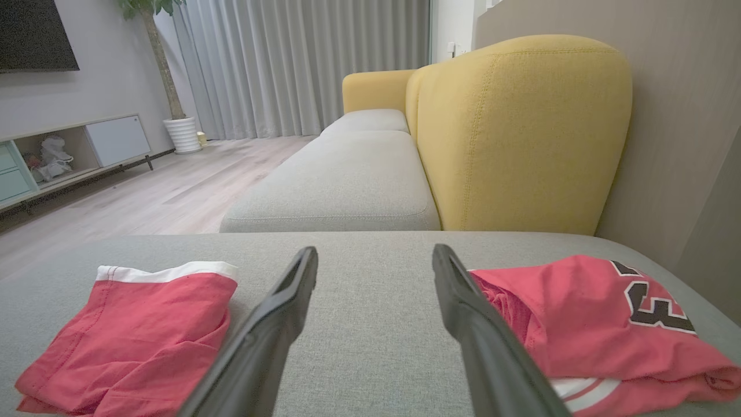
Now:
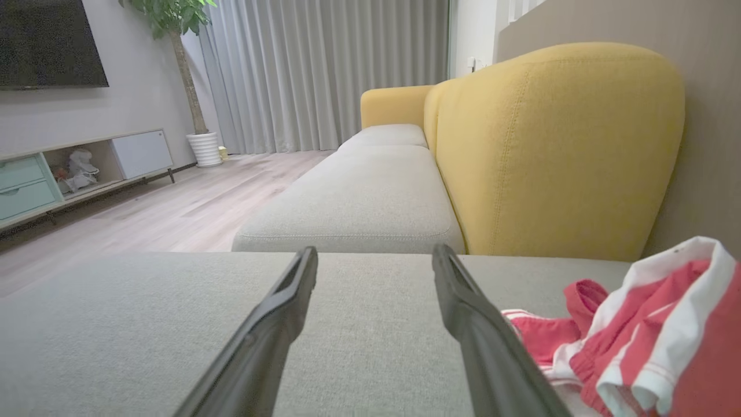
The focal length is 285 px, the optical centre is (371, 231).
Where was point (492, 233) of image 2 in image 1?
[463, 212]
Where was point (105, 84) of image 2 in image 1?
[75, 68]
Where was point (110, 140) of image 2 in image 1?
[83, 126]
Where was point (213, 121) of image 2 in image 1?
[191, 106]
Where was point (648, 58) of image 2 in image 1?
[599, 50]
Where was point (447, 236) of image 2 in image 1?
[424, 215]
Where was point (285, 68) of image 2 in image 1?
[264, 50]
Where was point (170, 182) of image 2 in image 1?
[148, 169]
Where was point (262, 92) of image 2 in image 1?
[241, 75]
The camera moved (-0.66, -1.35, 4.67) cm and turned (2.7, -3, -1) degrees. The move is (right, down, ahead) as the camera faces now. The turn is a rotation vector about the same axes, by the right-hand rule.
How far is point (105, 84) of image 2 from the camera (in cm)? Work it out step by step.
Match in image 1: (75, 68)
Lens distortion: too large to triangulate
Estimated depth ≈ 225.5 cm
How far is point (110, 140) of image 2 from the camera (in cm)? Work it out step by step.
Match in image 1: (83, 126)
Lens distortion: too large to triangulate
Estimated depth ≈ 203.7 cm
